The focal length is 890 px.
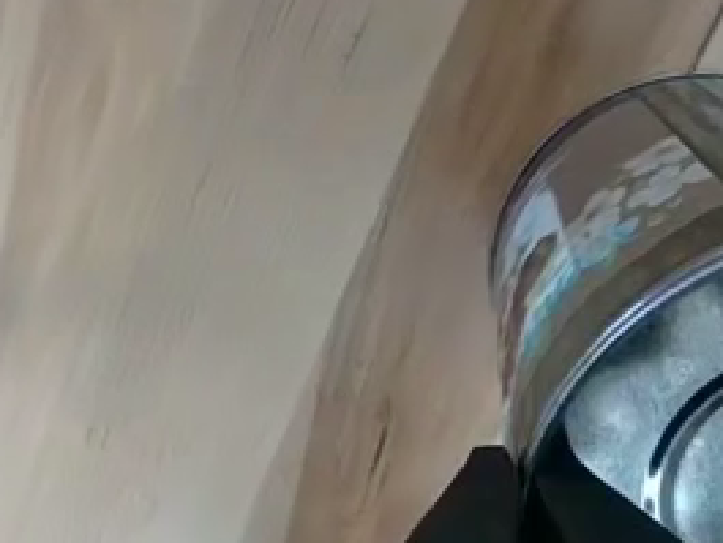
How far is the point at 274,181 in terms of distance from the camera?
0.17m

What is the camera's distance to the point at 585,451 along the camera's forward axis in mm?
106

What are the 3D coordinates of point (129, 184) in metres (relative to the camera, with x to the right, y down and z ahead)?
(-0.043, -0.016, 0.173)

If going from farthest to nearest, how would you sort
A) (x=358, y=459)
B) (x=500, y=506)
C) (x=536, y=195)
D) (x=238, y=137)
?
(x=358, y=459) → (x=238, y=137) → (x=536, y=195) → (x=500, y=506)

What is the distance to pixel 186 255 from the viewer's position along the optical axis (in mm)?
177

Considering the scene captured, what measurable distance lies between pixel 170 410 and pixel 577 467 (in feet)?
0.39

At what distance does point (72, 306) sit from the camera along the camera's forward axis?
0.19 meters

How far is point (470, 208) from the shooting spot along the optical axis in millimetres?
165

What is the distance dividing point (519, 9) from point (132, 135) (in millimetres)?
73

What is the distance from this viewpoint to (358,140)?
0.536ft

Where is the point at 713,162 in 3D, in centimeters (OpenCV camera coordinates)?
(4.6, -1.4, 11.4)

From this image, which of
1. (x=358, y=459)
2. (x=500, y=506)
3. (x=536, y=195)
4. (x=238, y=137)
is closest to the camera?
(x=500, y=506)

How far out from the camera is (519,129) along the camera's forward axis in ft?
0.52

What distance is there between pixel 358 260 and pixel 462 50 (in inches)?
1.72

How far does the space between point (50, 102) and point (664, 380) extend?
0.400ft

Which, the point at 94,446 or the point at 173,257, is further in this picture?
the point at 94,446

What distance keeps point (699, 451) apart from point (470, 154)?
0.07 meters

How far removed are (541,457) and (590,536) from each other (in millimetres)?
20

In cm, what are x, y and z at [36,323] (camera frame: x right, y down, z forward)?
(-6.7, 1.1, 18.8)

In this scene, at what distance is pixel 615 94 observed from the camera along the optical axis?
0.504 feet

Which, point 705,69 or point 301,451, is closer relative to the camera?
point 705,69

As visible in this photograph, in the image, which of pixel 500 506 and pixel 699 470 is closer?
pixel 500 506

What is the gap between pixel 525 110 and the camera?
0.515 feet
